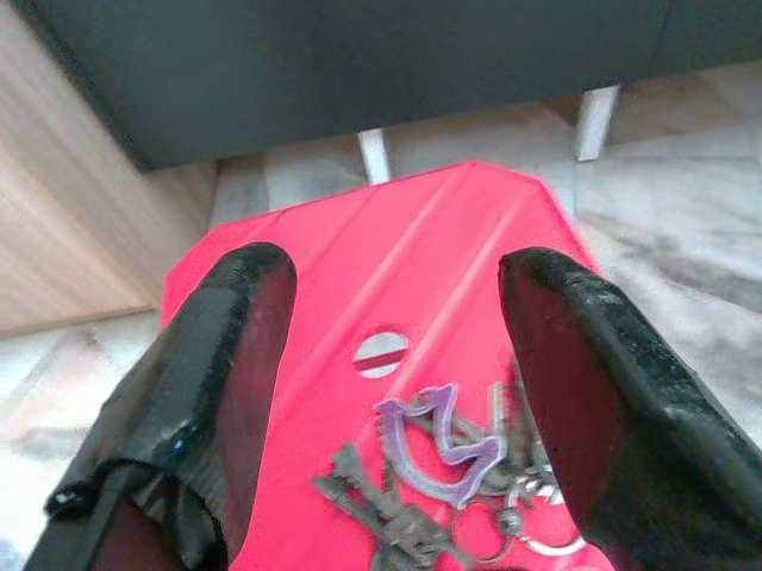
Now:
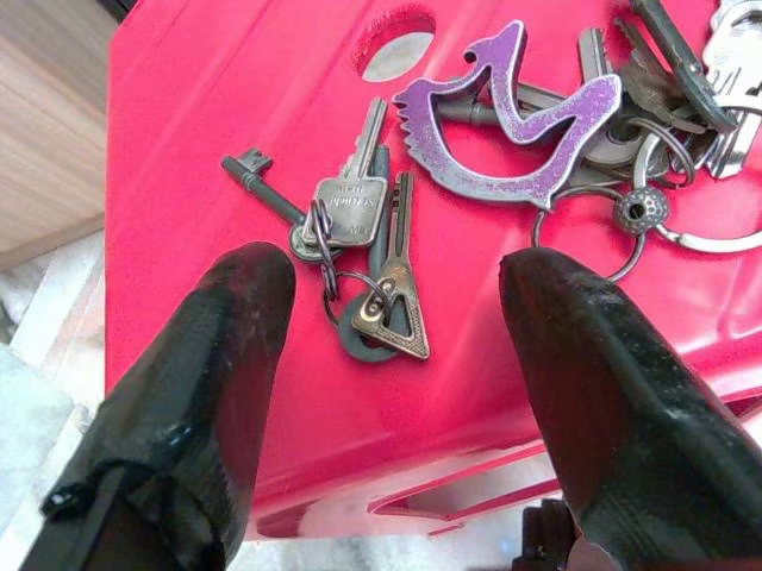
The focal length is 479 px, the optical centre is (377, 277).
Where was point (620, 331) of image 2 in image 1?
on the gripper
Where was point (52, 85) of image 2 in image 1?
[74, 199]
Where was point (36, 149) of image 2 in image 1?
[34, 244]
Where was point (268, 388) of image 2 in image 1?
on the gripper
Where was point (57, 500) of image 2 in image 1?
on the gripper
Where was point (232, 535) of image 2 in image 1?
on the gripper
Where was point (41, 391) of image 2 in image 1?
out of view
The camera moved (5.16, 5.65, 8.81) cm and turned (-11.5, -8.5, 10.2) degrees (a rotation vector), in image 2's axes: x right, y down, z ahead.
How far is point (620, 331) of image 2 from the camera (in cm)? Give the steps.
In image 1: it moves with the camera, so can't triangulate
Depth by eye ≈ 6.4 cm
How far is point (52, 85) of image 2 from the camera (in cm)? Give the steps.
In image 1: (74, 199)
Lens distortion: small
Without the rotation = (74, 199) rotated by (11.5, 8.5, -10.2) degrees = (139, 155)
Parallax in x = 139 - 52 = 87 px
Pixels from centre = 139 - 377 = -238 px
Depth = (focal length × move right - pixels from centre × move ahead) / parallax = (479 × 5.16 - (-238) × 8.81) / 87 = (2471.64 - (-2096.78)) / 87 = 4568.42 / 87 = 52.5 cm
